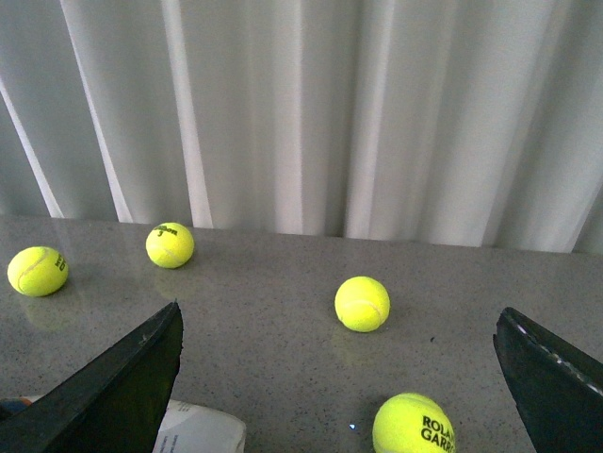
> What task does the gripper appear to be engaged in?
Possibly picking up tennis balls.
> distance from camera to the curtain at (377, 113), in m?
0.551
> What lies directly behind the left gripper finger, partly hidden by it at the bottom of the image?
A white, rounded object with some dark printing on it lies partly hidden behind the left gripper finger.
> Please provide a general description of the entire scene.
Four yellow-green tennis balls are spread across a dark grey, speckled surface, with a pale grey curtain hanging behind it. Two black gripper fingers enter from the lower left and lower right. A white object with dark printing is partly visible behind the left finger.
